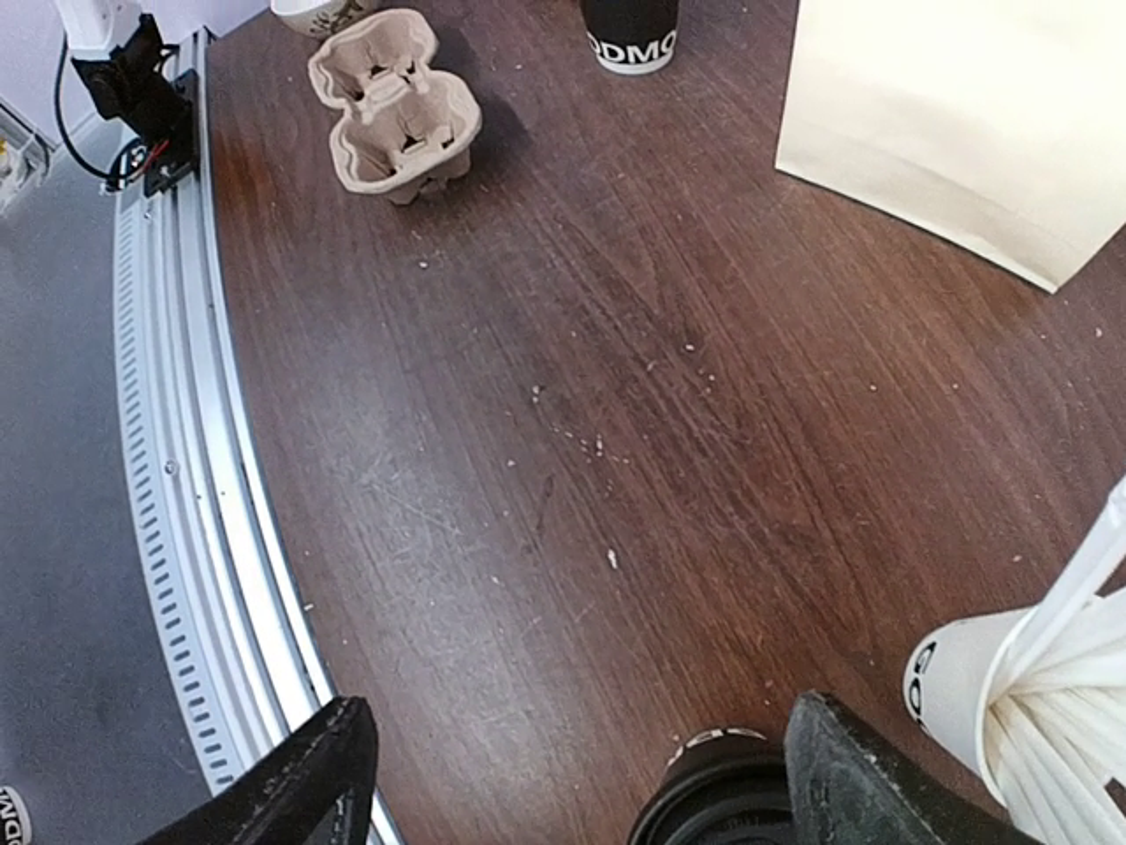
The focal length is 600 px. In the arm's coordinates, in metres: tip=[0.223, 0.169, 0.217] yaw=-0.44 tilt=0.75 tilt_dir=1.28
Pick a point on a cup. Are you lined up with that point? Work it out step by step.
Cup: at (630, 34)
Spot straight below the gripper: (639, 654)
Error right in the picture ≈ 0.021 m
Error up in the picture ≈ 0.391 m
Picture right, in the arm's axes = (cos(yaw), sin(yaw)) = (cos(-0.44), sin(-0.44)) = (0.905, -0.426)
Picture up, in the arm's axes = (-sin(yaw), cos(yaw)) = (0.426, 0.905)
Move = error right × picture right + error up × picture up = 0.021 × (0.905, -0.426) + 0.391 × (0.426, 0.905) = (0.186, 0.345) m
New position = tip + move = (0.223, 0.169) + (0.186, 0.345) = (0.409, 0.514) m
Length of the move = √(0.186² + 0.345²) = 0.392 m
Lined up (within 0.02 m)? 0.392 ≥ 0.02, so no
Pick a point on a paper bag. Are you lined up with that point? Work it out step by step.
Paper bag: at (968, 118)
Spot straight below the gripper: (639, 654)
Error right in the picture ≈ 0.195 m
Error up in the picture ≈ 0.242 m
Picture right, in the arm's axes = (cos(yaw), sin(yaw)) = (cos(-0.44), sin(-0.44)) = (0.905, -0.426)
Picture up, in the arm's axes = (-sin(yaw), cos(yaw)) = (0.426, 0.905)
Move = error right × picture right + error up × picture up = 0.195 × (0.905, -0.426) + 0.242 × (0.426, 0.905) = (0.280, 0.136) m
New position = tip + move = (0.223, 0.169) + (0.280, 0.136) = (0.503, 0.305) m
Length of the move = √(0.280² + 0.136²) = 0.311 m
Lined up (within 0.02 m)? 0.311 ≥ 0.02, so no
